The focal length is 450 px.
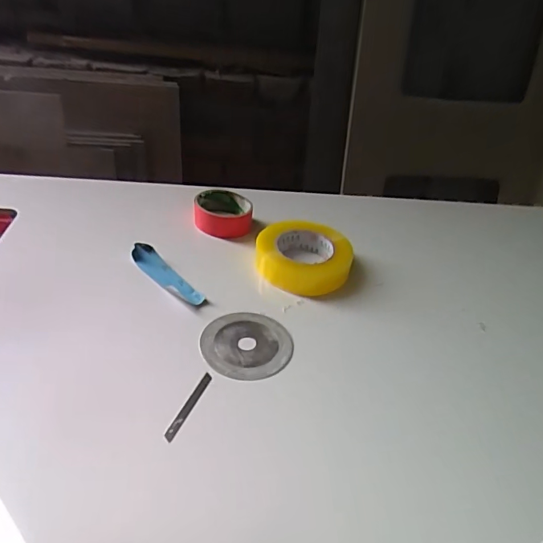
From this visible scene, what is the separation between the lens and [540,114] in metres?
1.436

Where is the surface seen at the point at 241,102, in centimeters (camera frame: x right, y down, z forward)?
(-7.5, -42.2, 115.3)

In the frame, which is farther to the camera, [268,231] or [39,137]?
[39,137]

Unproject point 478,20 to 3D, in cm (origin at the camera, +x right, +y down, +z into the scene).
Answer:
(62.9, -75.8, 138.1)

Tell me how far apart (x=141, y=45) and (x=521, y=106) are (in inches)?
46.28

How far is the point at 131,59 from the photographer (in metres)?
1.111

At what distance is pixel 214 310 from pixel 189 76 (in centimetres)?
78.2

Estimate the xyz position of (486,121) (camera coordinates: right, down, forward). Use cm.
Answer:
(71.5, -49.6, 149.5)

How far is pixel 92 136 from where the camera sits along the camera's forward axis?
1.052 meters

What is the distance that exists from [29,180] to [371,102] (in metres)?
1.272

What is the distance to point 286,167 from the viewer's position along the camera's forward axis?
125.1cm

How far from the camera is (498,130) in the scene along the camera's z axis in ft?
5.031

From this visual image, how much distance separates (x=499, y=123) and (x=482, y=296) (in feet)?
3.349

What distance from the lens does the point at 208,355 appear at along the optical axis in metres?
0.465

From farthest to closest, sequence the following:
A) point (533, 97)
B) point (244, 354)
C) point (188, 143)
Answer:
point (533, 97)
point (188, 143)
point (244, 354)

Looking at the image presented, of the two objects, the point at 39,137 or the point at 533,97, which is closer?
the point at 39,137

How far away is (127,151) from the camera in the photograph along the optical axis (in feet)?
3.497

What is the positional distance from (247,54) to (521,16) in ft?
2.710

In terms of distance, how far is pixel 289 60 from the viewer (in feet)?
4.082

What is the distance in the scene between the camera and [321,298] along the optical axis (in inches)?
22.22

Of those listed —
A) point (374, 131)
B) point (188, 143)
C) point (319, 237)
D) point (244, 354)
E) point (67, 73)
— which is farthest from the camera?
point (374, 131)

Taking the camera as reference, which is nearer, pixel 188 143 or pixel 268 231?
pixel 268 231

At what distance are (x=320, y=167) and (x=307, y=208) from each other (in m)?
1.155
